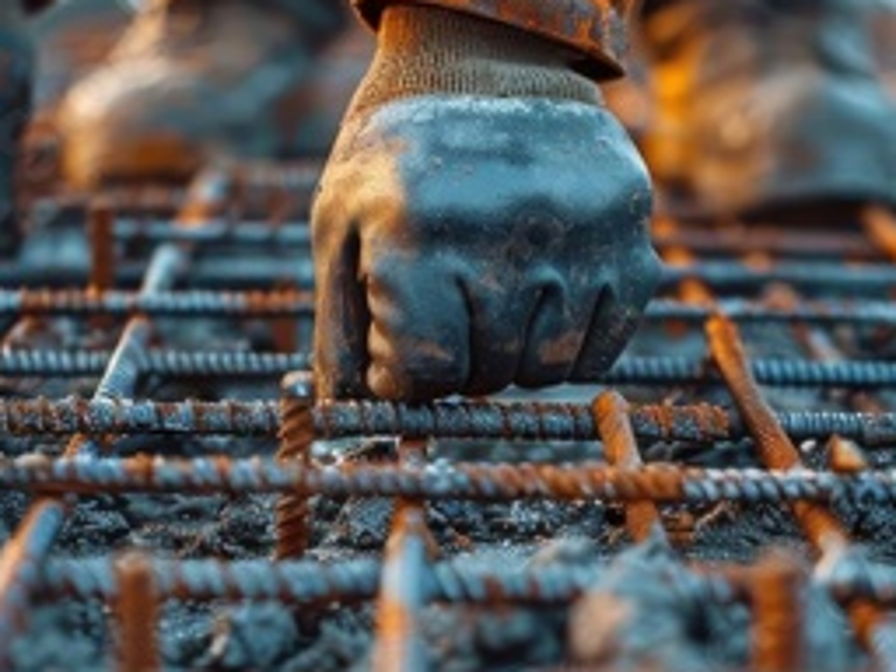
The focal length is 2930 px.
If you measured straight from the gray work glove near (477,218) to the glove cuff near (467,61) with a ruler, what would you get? About 75 millimetres
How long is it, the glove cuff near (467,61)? About 77 millimetres
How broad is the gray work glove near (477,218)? About 112 millimetres
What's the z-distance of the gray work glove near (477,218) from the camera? About 960 millimetres
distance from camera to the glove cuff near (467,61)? About 1008 millimetres
